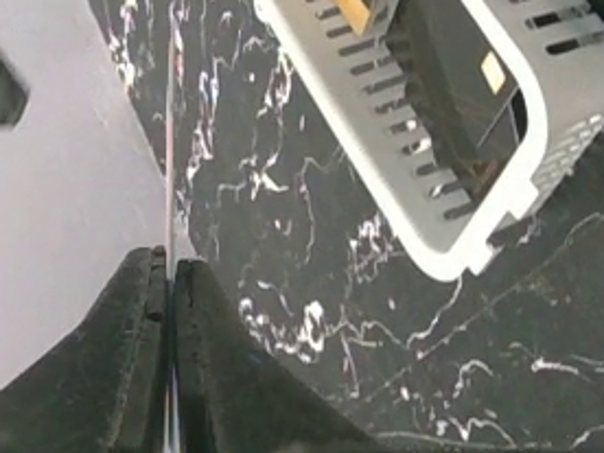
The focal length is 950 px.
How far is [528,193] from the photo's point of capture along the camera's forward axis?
26.7 centimetres

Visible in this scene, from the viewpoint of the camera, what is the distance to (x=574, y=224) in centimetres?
31.9

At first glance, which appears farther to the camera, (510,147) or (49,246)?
(49,246)

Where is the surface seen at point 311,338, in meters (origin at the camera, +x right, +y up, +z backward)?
(0.004, -0.065, -0.573)

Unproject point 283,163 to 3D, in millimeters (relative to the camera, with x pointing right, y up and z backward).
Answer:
(-12, 36, -531)

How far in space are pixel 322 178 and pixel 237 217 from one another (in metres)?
0.156

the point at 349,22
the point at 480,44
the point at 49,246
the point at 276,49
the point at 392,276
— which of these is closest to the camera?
the point at 480,44

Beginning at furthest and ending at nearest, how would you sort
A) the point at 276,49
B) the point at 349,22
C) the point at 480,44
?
the point at 276,49 → the point at 349,22 → the point at 480,44

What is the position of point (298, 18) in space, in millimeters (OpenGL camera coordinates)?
(-2, 80, -362)

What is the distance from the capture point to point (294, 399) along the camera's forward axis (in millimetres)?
90

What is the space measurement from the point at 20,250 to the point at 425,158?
483mm

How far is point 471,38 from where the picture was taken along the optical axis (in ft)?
1.006

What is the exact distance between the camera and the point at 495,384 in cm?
39.7

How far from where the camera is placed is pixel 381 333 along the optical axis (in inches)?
19.00

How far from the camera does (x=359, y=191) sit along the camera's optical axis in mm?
452

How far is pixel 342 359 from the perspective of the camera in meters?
0.540

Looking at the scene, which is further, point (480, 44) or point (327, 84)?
point (327, 84)

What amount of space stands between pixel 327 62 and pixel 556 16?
0.336 feet

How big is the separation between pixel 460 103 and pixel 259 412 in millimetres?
256

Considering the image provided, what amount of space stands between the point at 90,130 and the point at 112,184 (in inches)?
2.14

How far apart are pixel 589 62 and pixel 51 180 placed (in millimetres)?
576

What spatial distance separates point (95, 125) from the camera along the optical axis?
792 millimetres

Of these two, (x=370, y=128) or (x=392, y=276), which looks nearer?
(x=370, y=128)
